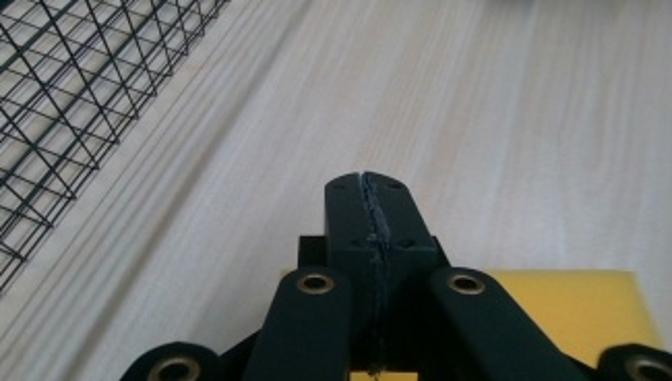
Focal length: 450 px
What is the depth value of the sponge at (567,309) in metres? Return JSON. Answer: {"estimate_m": 0.165}
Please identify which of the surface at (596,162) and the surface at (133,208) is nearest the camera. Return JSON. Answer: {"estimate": "surface at (133,208)"}
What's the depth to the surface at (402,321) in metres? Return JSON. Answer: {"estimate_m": 0.080}
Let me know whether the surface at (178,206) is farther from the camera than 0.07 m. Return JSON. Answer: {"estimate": true}
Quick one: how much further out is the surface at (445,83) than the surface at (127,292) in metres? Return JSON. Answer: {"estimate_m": 0.059}
